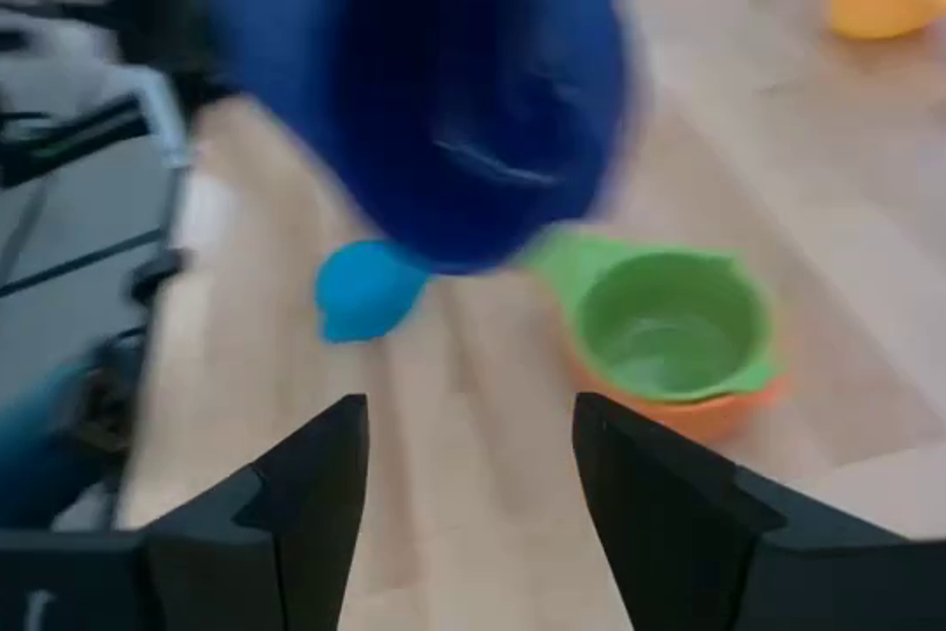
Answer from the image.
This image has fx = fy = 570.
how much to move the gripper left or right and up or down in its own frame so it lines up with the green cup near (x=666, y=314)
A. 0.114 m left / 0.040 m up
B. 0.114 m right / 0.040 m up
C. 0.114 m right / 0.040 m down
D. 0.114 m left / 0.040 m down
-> C.
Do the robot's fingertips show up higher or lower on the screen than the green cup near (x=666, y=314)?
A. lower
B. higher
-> A.
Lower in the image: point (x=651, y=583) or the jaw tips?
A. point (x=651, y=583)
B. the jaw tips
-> A.
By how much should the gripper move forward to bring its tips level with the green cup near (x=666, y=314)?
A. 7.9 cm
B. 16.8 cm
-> B.
